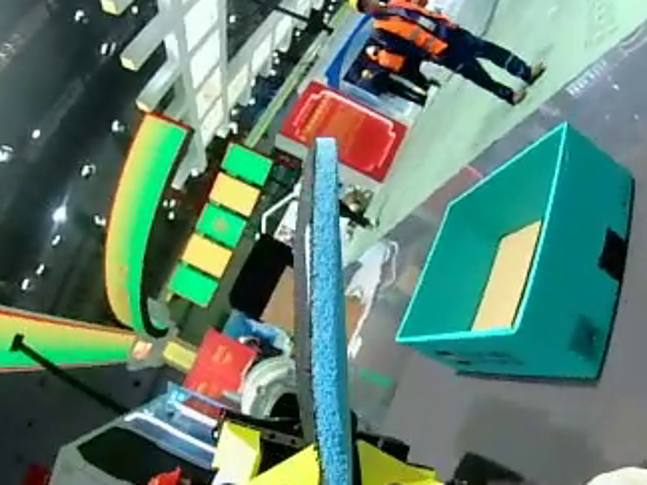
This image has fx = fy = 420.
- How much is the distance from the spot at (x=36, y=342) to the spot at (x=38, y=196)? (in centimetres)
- I get 253 cm.
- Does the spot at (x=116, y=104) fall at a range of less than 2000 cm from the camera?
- Yes.
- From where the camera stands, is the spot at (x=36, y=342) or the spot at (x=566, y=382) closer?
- Going with the spot at (x=566, y=382).
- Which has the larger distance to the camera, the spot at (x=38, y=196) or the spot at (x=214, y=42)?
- The more distant is the spot at (x=214, y=42).
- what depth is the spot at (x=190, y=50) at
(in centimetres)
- 731 cm or so.
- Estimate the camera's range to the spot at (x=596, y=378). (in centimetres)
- I'd estimate 40 cm.
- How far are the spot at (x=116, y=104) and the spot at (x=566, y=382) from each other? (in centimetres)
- My estimate is 778 cm.
